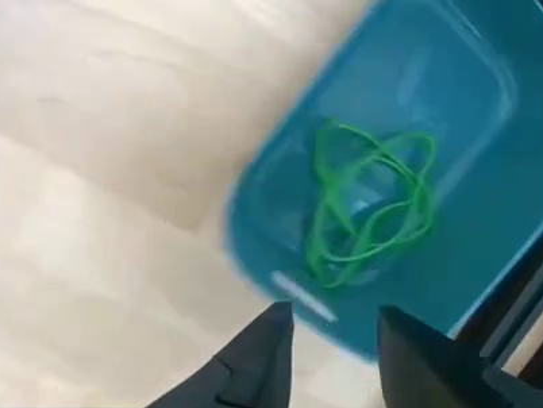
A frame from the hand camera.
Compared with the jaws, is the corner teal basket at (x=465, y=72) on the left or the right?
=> That's right.
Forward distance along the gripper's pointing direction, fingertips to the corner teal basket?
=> About 12.1 centimetres along the axis.
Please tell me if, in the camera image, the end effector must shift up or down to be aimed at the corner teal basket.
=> It has to go up to point at the corner teal basket.
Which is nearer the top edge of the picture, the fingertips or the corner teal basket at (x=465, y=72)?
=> The corner teal basket at (x=465, y=72) is nearer the top of the picture than the fingertips.
